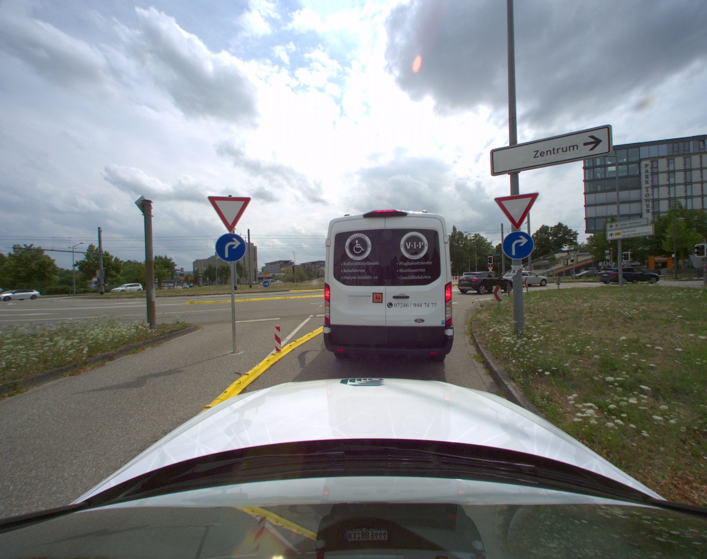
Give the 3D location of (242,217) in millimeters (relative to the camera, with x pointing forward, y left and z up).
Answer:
(5695, 2490, 1278)

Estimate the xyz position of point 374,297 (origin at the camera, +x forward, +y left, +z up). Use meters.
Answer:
(3.95, -0.24, -0.29)

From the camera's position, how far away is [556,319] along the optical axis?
7038mm

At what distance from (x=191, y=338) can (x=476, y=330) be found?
7.19m

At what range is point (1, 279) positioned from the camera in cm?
4720

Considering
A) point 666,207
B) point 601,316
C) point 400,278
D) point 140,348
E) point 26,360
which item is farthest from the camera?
point 666,207

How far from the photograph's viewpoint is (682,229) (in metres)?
36.3

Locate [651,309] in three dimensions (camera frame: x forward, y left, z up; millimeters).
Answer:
(8434, -9338, -1002)

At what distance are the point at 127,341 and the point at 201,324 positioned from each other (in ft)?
8.86

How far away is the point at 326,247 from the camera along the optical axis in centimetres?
418

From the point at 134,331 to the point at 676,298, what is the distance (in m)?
19.6

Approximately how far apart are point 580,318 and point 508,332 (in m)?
4.05

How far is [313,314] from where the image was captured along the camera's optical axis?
34.5ft

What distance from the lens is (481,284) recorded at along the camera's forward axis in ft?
57.8

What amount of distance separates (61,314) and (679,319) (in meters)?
24.6

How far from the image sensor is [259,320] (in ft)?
31.4

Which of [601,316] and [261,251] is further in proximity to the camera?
[601,316]

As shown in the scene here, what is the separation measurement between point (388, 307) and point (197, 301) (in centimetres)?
1853

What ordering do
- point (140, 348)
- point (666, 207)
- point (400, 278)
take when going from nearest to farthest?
1. point (400, 278)
2. point (140, 348)
3. point (666, 207)

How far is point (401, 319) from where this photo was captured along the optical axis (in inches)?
153

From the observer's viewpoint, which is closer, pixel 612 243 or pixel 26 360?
pixel 26 360

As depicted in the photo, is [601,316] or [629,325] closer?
[629,325]

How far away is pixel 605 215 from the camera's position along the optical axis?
60211mm
